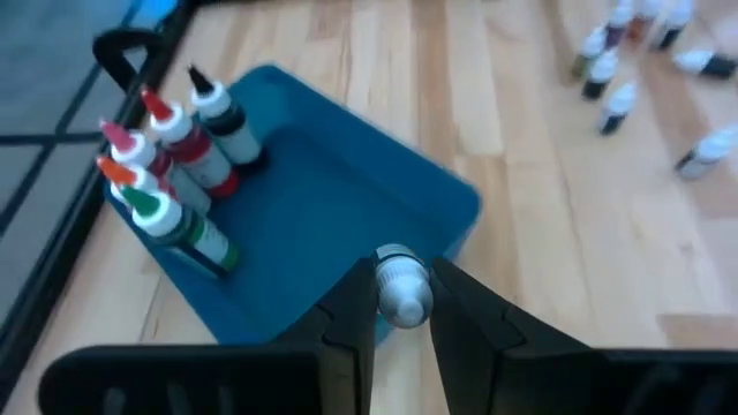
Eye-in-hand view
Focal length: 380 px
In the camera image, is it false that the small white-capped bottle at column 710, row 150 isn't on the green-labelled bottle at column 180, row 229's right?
yes
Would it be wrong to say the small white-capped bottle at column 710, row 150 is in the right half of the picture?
no
